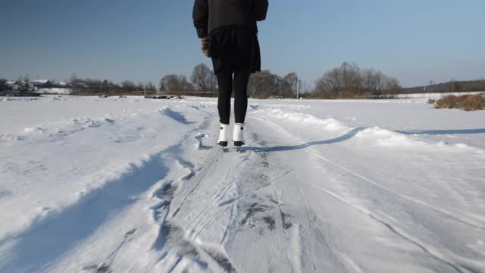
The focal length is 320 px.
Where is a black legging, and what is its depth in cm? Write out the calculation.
Position in the image: (228, 91)
Edges: (228, 123), (234, 66)
Size in pixels = sqrt((234 - 228)^2 + (123 - 66)^2) = 57 px
Real size ≈ 68.0 cm
Depth = focal length * real size / size in pixels = 320 * 68.0 / 57 = 381.8 cm
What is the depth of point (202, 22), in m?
3.76
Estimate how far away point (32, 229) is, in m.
2.84
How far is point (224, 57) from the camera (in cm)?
367.1
